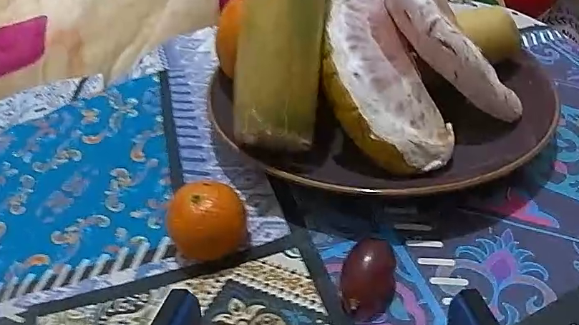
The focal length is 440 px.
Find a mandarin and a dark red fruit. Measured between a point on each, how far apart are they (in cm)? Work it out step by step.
Mandarin: at (207, 219), depth ≈ 16.4 cm
Dark red fruit: at (367, 278), depth ≈ 15.2 cm
Gap across the image ≈ 6.3 cm
Depth gap = 16.4 - 15.2 = 1.2 cm
Straight-line distance = sqrt(gap across the image^2 + depth gap^2) = sqrt(6.3^2 + 1.2^2) = 6.4 cm
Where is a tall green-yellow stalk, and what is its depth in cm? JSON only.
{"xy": [280, 23], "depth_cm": 17.2}
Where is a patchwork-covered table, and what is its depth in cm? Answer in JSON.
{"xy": [51, 208], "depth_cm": 20.1}
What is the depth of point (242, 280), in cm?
16.9
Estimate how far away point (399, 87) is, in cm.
19.0
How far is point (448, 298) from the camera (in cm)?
15.8
